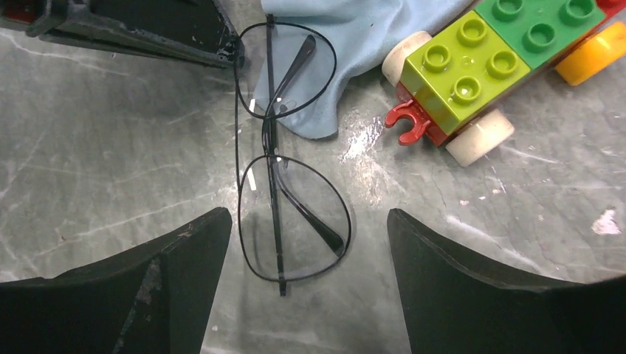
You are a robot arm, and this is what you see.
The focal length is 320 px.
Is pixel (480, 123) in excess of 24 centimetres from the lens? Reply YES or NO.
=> NO
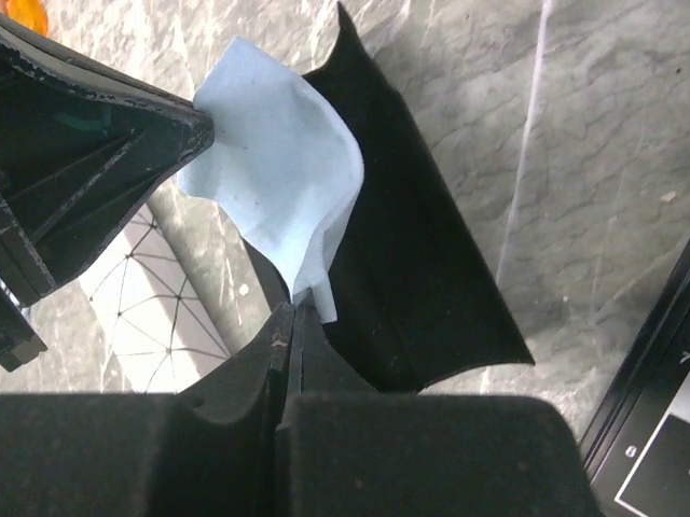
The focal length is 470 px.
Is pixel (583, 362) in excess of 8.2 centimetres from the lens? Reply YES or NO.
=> YES
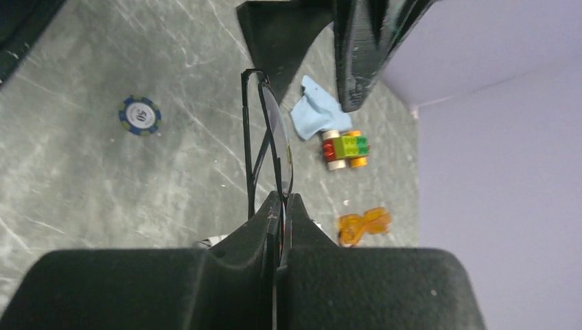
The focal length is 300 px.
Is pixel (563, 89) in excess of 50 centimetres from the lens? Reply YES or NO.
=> YES
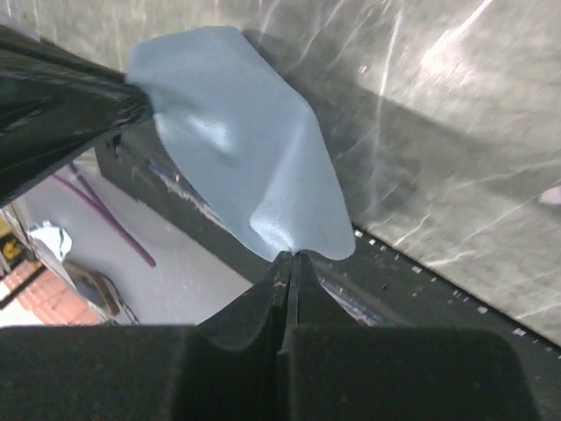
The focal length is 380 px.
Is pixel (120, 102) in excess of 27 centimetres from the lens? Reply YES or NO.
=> NO
